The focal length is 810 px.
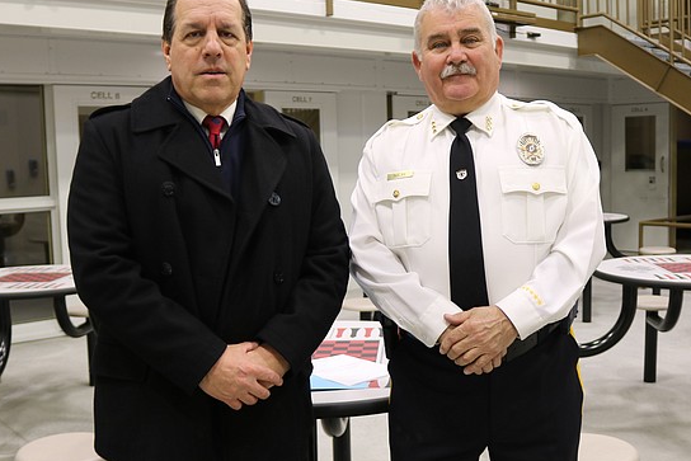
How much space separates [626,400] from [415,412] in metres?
3.07

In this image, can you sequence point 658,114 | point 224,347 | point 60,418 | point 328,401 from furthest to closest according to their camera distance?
point 658,114, point 60,418, point 328,401, point 224,347

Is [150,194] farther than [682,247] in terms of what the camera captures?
No

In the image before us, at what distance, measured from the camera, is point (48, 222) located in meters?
6.52

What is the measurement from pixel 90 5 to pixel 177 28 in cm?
384

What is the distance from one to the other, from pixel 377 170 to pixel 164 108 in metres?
0.56

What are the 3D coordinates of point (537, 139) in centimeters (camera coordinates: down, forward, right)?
(-21, 189, 45)

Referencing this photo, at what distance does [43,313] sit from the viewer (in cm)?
648

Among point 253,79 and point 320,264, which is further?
point 253,79

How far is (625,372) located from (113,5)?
4.00m

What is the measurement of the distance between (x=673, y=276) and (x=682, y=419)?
2.77ft

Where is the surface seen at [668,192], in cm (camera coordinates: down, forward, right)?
(-49, 1038, 416)

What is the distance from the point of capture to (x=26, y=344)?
6185 millimetres

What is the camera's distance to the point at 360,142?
331 inches

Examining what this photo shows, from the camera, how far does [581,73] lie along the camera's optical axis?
9.79 m

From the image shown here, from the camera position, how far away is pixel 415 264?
6.18 ft

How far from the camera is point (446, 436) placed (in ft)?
5.94

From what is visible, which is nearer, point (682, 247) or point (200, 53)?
point (200, 53)

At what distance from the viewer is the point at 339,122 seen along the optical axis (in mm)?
8182

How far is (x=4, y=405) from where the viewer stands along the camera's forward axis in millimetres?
4624

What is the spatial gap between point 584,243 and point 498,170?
257 millimetres

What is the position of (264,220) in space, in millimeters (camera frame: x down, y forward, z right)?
(-21, 1666, -165)

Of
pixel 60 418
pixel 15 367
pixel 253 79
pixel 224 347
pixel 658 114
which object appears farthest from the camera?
pixel 658 114
